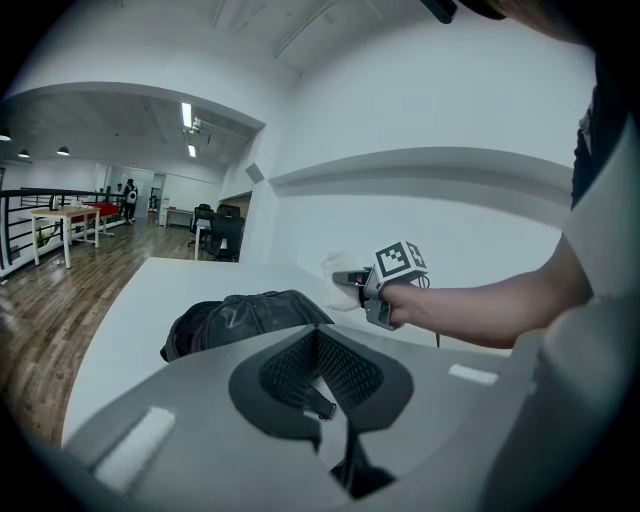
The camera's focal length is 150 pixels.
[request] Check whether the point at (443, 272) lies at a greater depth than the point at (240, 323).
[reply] yes
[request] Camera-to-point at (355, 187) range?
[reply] approx. 86.1 centimetres
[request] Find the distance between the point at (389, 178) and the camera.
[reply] approx. 70.2 centimetres
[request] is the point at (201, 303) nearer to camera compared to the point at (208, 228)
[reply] yes
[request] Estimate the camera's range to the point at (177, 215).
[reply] approx. 400.3 centimetres
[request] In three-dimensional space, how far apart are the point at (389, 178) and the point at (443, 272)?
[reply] approx. 53.1 centimetres
